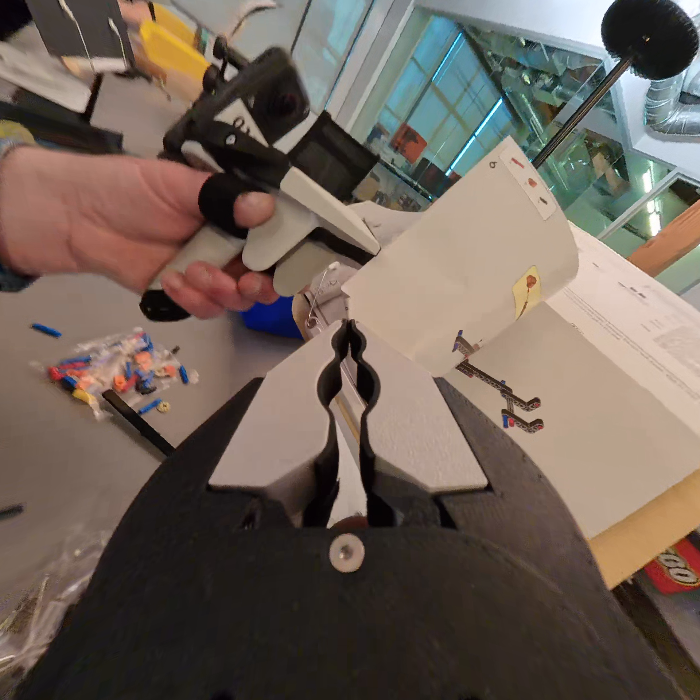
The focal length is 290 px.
Find the distance between the point at (417, 273) and the grey table at (94, 435). Give it in cm.
Answer: 32.2 cm
Compare the depth of the grey table at (94, 435) and the point at (26, 14); which is closer to the camera?
Answer: the grey table at (94, 435)
Of the point at (563, 39) and the point at (18, 640), which is a longer way from the camera?
Answer: the point at (563, 39)
please estimate depth for the point at (417, 273)
Give it in cm.
Answer: 16.4 cm
Determine the distance from the point at (501, 8) to the point at (292, 439). Give it in cm.
Answer: 473.9 cm
Tell me how far into the scene the point at (501, 8) sits, measured from the camera. Give it in cm.
Answer: 294.1 cm
